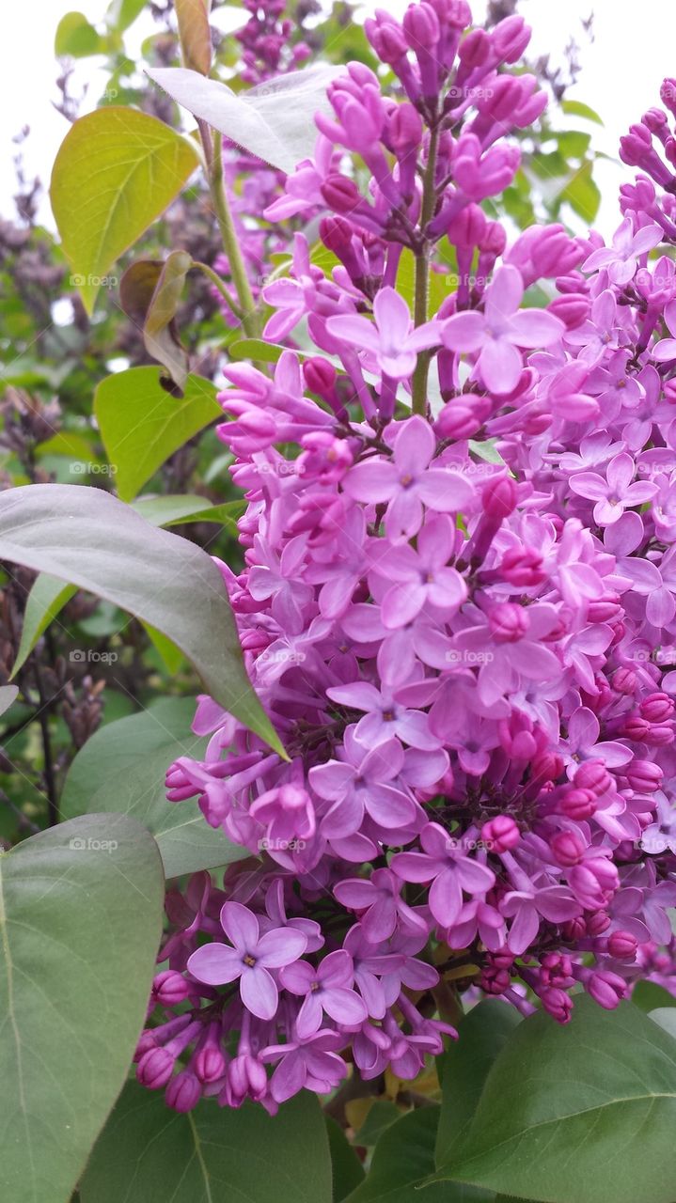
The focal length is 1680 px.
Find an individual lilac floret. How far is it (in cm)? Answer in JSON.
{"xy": [248, 958], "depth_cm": 26.3}
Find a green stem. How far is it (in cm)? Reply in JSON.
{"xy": [423, 275], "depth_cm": 26.0}
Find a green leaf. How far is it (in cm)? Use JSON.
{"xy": [113, 187], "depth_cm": 36.1}
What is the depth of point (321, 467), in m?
0.246
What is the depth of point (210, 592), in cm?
24.5
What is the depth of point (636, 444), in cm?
29.8
